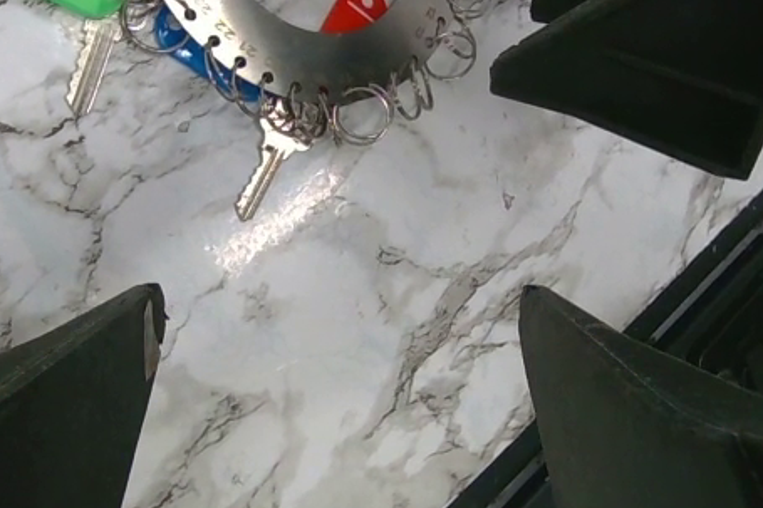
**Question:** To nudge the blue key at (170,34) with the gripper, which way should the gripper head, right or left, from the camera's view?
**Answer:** left

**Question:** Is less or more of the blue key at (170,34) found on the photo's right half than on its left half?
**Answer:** less

